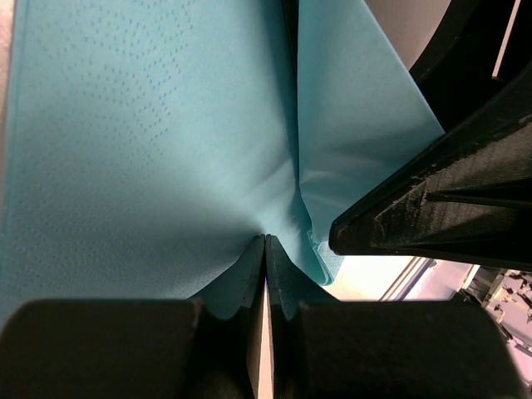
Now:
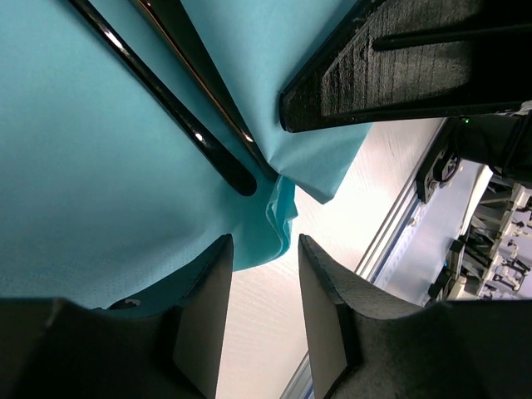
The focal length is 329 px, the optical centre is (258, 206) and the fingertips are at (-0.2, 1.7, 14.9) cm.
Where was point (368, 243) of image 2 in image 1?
[394, 280]
